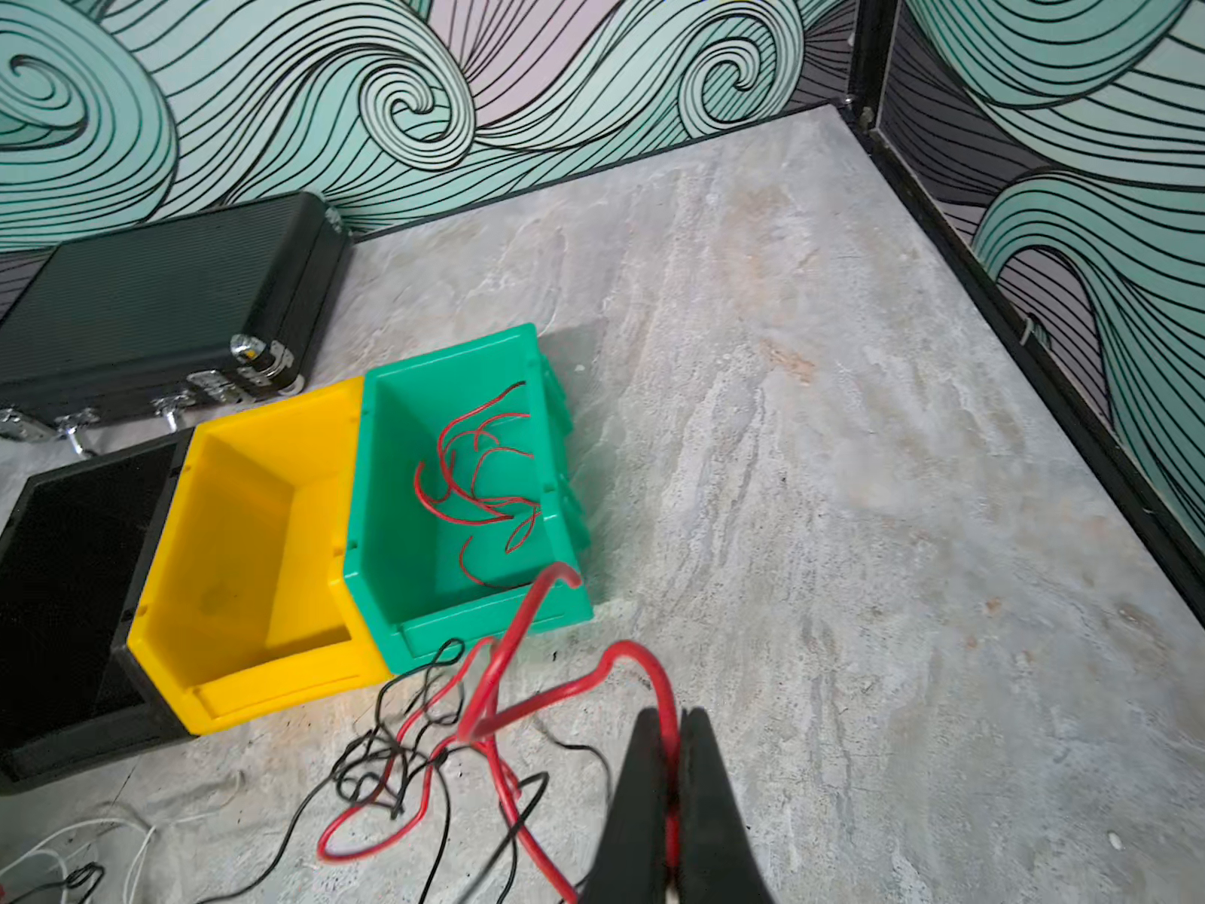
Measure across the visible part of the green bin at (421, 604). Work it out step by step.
Real size ≈ 12.5 cm
Edges: (348, 532), (565, 468)
Apparent size = sqrt((565 - 348)^2 + (532 - 468)^2) = 226 px
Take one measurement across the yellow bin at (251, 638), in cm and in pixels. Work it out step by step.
Real size ≈ 18.2 cm
Edges: (236, 413), (263, 714)
Apparent size = sqrt((263 - 236)^2 + (714 - 413)^2) = 302 px
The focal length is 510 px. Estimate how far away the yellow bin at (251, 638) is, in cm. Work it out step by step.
Distance from the camera = focal length * real size / apparent size = 510 * 18.2 / 302 = 30.7 cm
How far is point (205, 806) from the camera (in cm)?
30.2
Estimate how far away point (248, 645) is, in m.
0.33
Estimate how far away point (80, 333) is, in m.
0.44
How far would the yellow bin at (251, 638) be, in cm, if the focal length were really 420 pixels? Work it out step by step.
Distance from the camera = focal length * real size / apparent size = 420 * 18.2 / 302 = 25.3 cm
